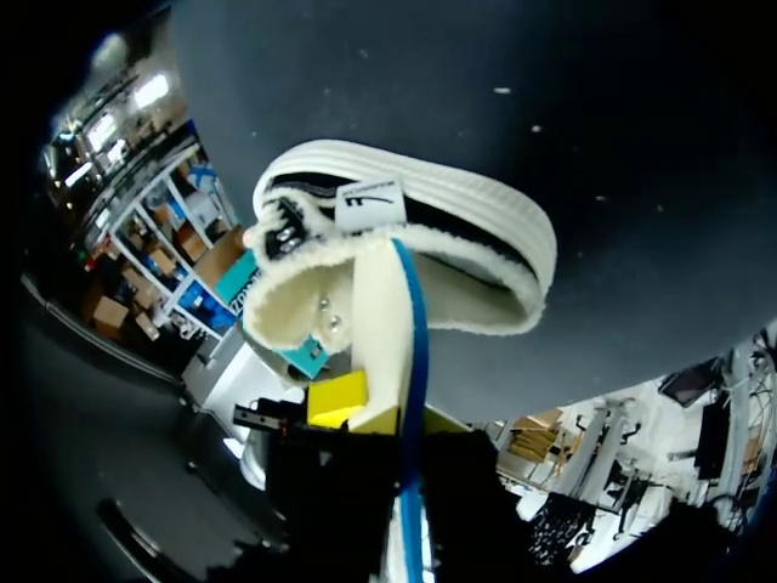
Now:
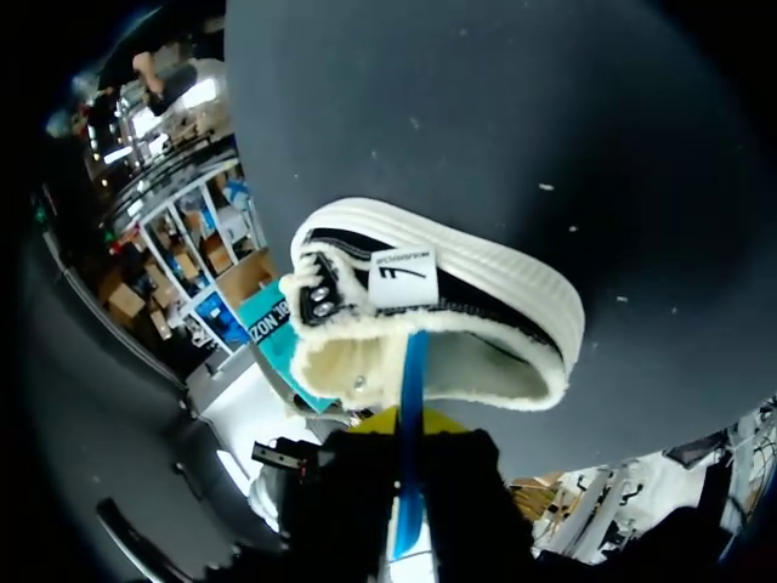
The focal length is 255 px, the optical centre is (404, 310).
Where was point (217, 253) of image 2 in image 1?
[191, 241]
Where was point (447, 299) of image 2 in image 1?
[415, 221]
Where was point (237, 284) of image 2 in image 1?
[214, 266]
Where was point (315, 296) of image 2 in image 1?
[280, 237]
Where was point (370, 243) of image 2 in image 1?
[334, 181]
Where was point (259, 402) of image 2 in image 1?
[255, 381]
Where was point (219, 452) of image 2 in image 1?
[225, 440]
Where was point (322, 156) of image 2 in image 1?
[278, 111]
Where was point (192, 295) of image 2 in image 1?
[173, 289]
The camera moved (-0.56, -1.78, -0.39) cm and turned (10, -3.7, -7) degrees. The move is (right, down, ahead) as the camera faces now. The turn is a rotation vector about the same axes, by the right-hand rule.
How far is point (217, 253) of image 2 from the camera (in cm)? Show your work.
Same point in image 1: (191, 241)
Lens distortion: too large to triangulate
Depth by eye ≈ 208.2 cm
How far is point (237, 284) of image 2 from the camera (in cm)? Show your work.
Same point in image 1: (214, 266)
Lens distortion: too large to triangulate
Depth by eye ≈ 209.3 cm
